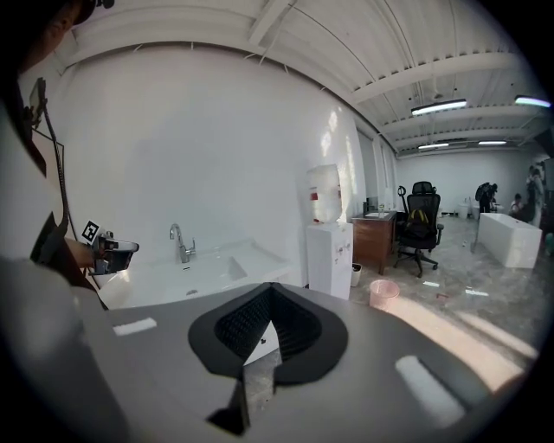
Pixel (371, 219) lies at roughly 1.43m from the camera.
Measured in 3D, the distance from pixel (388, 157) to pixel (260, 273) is 5.47m.
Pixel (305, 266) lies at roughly 1.40m from the camera.
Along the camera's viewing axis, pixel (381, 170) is 3.00m out.
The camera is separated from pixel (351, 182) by 1.86m.
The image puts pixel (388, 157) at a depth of 3.41m.
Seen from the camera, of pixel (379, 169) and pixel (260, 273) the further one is pixel (379, 169).
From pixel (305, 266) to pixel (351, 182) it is 1.51m.
